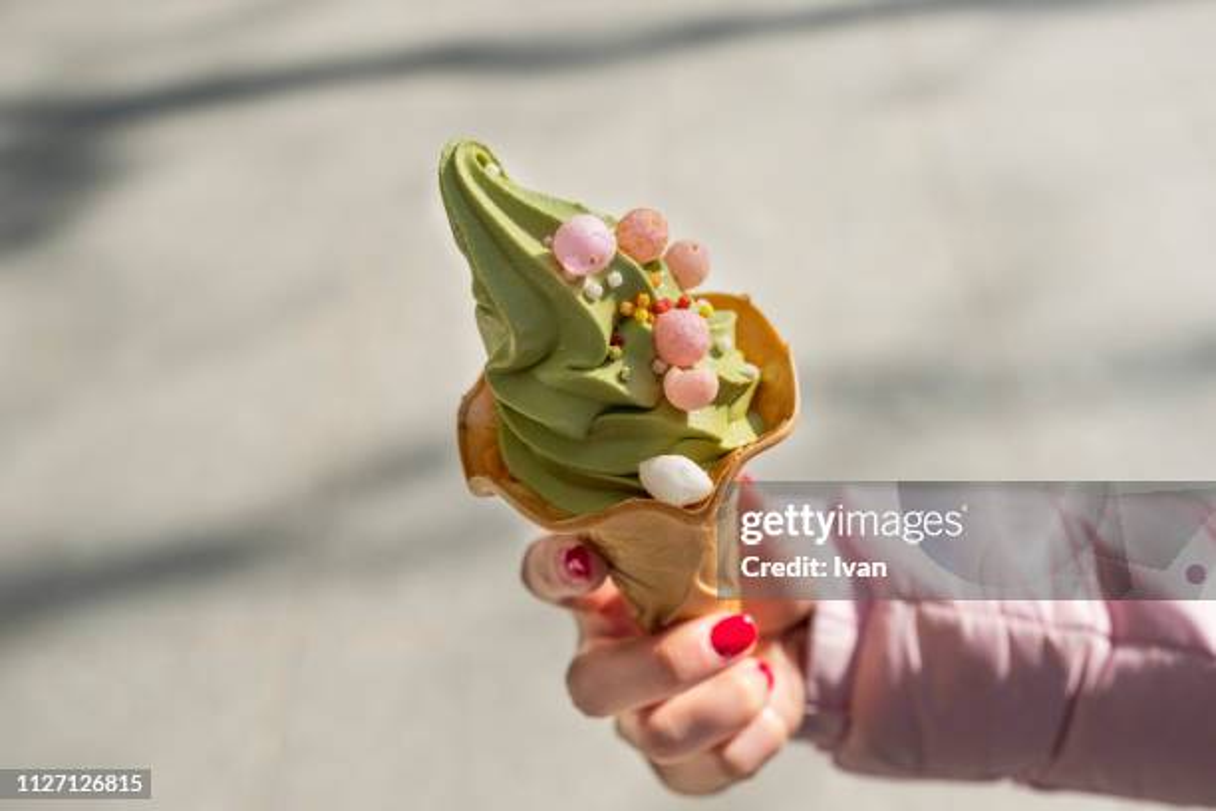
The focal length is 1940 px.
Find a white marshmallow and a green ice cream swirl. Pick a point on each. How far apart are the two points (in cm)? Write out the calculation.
White marshmallow: pixel (674, 480), depth ≈ 45.1 cm
Green ice cream swirl: pixel (571, 348), depth ≈ 45.7 cm
Difference across the image ≈ 3.9 cm
Depth difference = 45.7 − 45.1 = 0.6 cm
Straight-line distance = √(difference across the image² + depth difference²) = √(3.9² + 0.6²) = 3.9 cm
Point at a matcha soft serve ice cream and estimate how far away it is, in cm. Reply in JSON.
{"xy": [610, 384], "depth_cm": 45.4}
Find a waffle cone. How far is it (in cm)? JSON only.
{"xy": [648, 525], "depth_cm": 46.9}
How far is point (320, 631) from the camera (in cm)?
66.7
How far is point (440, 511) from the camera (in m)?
0.702
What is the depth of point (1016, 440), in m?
0.698
